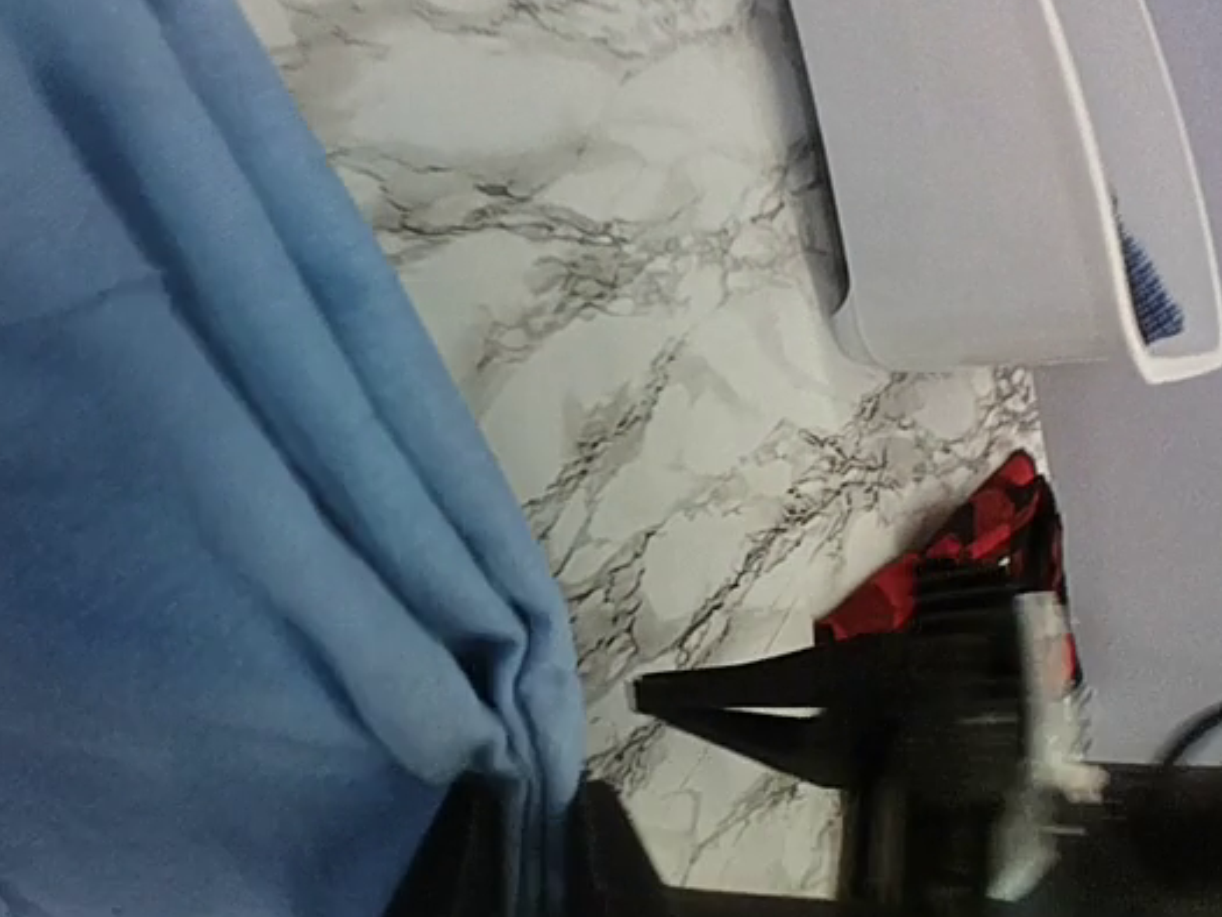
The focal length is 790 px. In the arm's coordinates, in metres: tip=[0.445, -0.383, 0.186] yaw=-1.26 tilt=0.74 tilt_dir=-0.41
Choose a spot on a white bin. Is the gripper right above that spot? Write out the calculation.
White bin: at (985, 59)
Where the gripper would land: (262, 621)
Offset right in the picture ≈ 0.252 m
Offset up in the picture ≈ 0.217 m
Picture right, in the arm's axes = (cos(yaw), sin(yaw)) = (cos(-1.26), sin(-1.26)) = (0.306, -0.952)
Picture up, in the arm's axes = (-sin(yaw), cos(yaw)) = (0.952, 0.306)
Move = offset right * picture right + offset up * picture up = 0.252 * (0.306, -0.952) + 0.217 * (0.952, 0.306) = (0.284, -0.174) m
Target = tip + move = (0.445, -0.383) + (0.284, -0.174) = (0.729, -0.557) m
Length of the move = sqrt(0.284^2 + (-0.174)^2) = 0.333 m
Lined up (within 0.02 m)? 0.333 >= 0.02, so no
